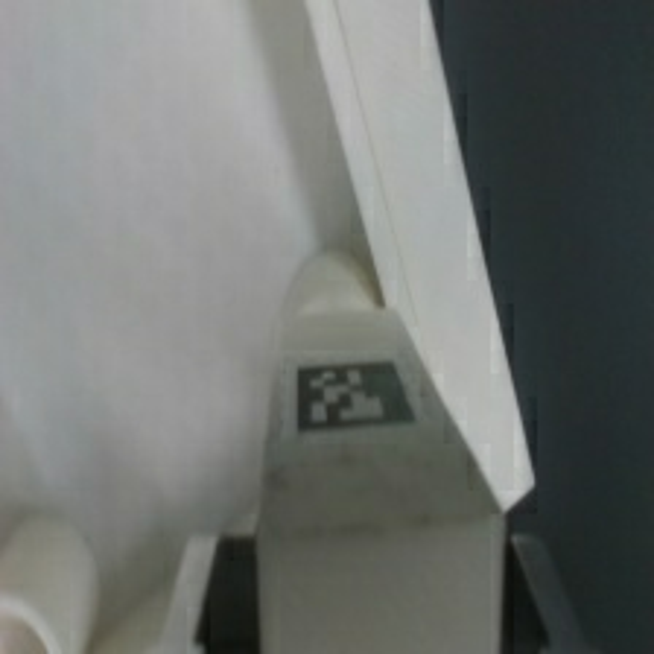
what depth is the spot at x=173, y=48 at
Answer in inches. Round it.

5 inches

what depth is the spot at x=7, y=316 at
Answer in inches. Round it.

6 inches

what depth is the spot at x=39, y=302 at
Answer in inches. Round it.

6 inches

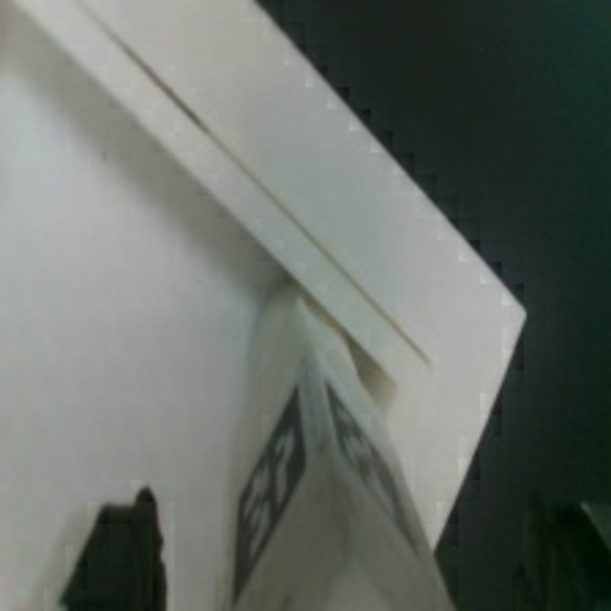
what depth is the leg at x=328, y=465 at
Answer in inches. Round it.

3 inches

what depth is the spot at x=260, y=181 at
Answer in inches. Round it.

4 inches

what depth is the spot at x=582, y=265 at
Answer in inches. Round it.

6 inches

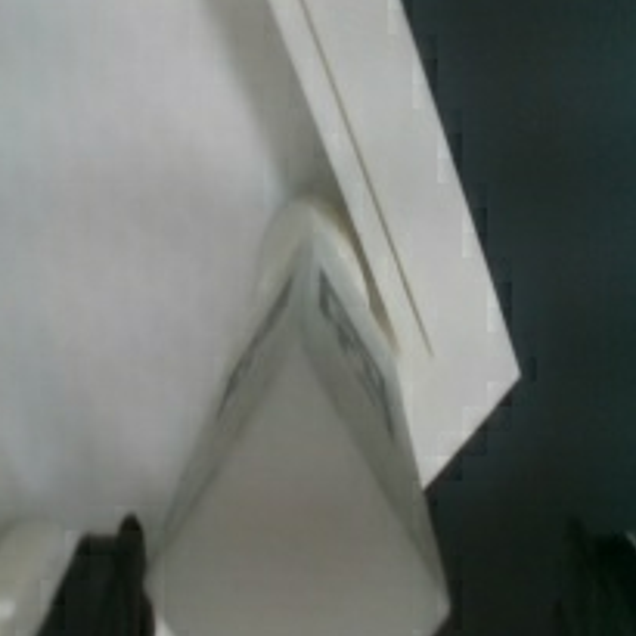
what depth is the spot at x=476, y=283 at
Answer in inches. Round it.

6 inches

what depth is the spot at x=38, y=91 at
Answer in inches. Round it.

6 inches

what depth is the white panel at x=107, y=240 at
Answer in inches. Round it.

6 inches

